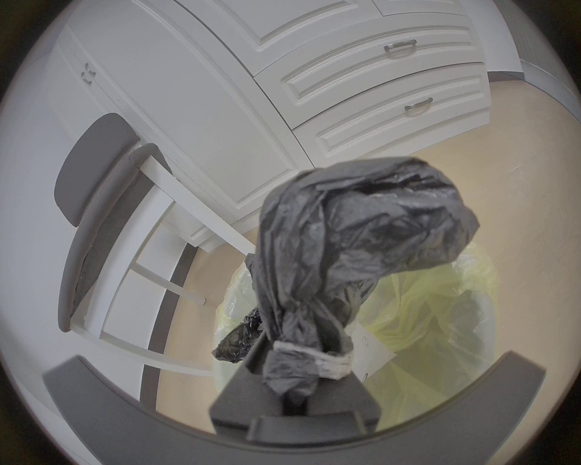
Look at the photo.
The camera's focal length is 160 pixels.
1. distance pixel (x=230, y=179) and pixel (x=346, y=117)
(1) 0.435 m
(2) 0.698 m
(1) 0.435 m
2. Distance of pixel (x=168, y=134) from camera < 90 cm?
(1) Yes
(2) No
(1) Yes
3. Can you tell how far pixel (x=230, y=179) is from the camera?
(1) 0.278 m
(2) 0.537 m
(2) 0.537 m
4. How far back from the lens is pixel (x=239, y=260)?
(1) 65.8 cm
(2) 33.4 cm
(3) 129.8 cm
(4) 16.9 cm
(1) 65.8 cm
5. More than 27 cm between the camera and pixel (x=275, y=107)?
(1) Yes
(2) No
(1) Yes
